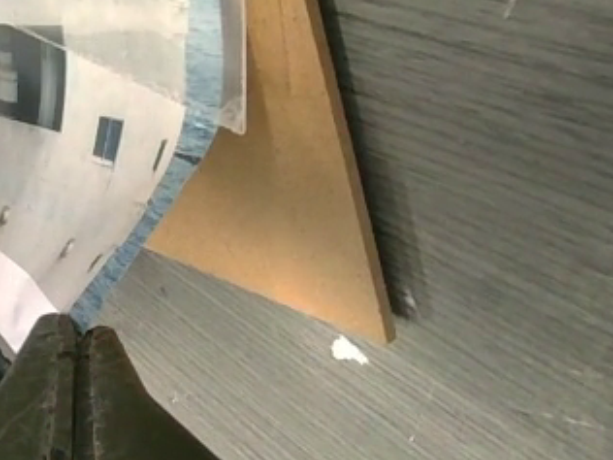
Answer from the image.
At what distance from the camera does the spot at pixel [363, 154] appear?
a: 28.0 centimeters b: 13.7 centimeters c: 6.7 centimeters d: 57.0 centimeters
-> b
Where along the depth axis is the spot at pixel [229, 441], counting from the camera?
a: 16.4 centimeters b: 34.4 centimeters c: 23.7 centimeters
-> c
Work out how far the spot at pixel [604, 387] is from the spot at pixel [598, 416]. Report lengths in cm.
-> 0.6 centimeters
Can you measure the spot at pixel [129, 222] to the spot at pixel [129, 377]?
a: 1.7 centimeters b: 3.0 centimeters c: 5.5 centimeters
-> c
